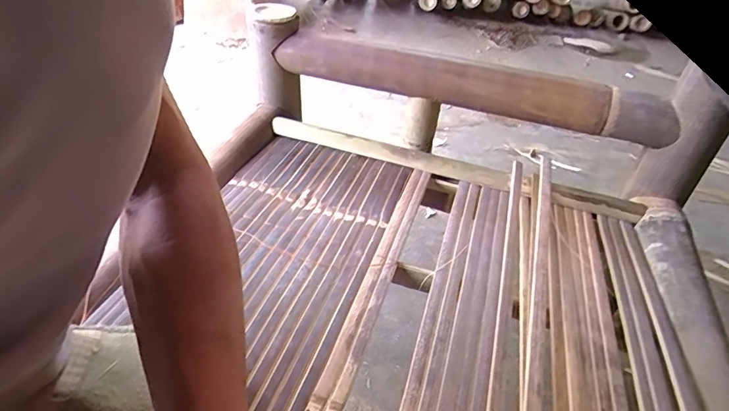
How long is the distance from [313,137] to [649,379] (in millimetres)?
571

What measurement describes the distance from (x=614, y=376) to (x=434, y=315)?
17.4 cm

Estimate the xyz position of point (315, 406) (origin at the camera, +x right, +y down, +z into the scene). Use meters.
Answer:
(-0.043, 0.176, 0.406)

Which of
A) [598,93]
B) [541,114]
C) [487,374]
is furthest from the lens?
[541,114]

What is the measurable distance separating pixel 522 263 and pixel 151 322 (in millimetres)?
414

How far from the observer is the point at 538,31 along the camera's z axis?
173.4 cm

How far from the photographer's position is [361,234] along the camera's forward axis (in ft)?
1.966

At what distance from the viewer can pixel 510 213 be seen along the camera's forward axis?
65.1 centimetres

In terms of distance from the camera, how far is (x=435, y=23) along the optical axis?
2.317 metres

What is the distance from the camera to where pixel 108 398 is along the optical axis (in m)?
0.360

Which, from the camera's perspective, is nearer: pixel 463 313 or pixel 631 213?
pixel 463 313

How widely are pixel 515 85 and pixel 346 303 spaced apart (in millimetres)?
383

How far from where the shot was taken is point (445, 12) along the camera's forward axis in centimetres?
237.1

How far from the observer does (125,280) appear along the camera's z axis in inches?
12.03

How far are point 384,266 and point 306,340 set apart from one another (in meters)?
0.135

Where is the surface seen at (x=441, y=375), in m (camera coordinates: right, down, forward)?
(0.073, 0.160, 0.438)

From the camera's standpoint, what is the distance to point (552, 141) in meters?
1.187

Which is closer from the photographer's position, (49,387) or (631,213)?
(49,387)

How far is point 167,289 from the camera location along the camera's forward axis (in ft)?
0.936

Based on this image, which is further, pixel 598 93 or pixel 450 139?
pixel 450 139

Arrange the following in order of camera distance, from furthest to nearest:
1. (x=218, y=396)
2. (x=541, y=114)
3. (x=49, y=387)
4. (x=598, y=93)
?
(x=541, y=114), (x=598, y=93), (x=49, y=387), (x=218, y=396)

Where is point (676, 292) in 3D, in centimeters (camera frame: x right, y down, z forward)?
(33.4, 9.3, 49.6)

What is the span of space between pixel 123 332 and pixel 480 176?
0.502 meters
